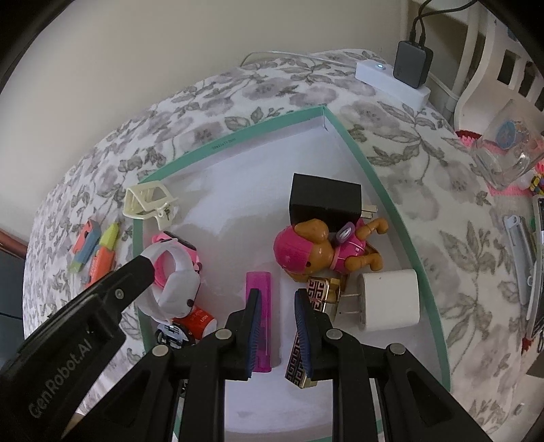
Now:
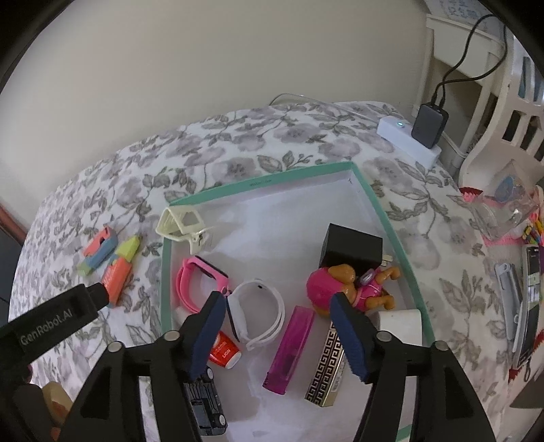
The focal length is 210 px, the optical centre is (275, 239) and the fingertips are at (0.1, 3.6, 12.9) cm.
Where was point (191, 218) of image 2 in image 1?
[159, 194]
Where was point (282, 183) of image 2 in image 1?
[248, 139]
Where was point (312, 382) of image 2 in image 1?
[291, 359]
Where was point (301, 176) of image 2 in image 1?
[268, 129]
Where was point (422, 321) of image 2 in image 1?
[418, 283]
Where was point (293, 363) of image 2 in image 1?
[266, 337]
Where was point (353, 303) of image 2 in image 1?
[330, 265]
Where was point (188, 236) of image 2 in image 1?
[154, 213]
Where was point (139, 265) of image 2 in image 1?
[120, 251]
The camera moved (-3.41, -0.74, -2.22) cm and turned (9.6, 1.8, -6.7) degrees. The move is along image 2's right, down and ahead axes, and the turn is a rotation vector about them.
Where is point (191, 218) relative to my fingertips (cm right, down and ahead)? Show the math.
Match in image 1: (159, 194)
Lens distortion: too large to triangulate
Depth ~ 21.8 cm
Right of the camera ~ -9.3 cm
Down from the camera ~ -2.3 cm
Offset = (right, down, depth) - fingertips = (-9.3, -2.3, 21.8) - (0.1, 3.6, 12.9) = (-9.4, -5.9, 8.9) cm
Would the fingertips close on that exact spot? no
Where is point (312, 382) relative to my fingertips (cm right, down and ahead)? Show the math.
Match in image 1: (291, 359)
Lens distortion: too large to triangulate
Depth ~ 13.9 cm
Right of the camera ~ 3.0 cm
Down from the camera ~ 11.5 cm
Offset = (right, down, depth) - fingertips = (3.0, 11.5, 13.9) - (0.1, 3.6, 12.9) = (2.9, 7.9, 1.0) cm
Would the fingertips close on that exact spot? no
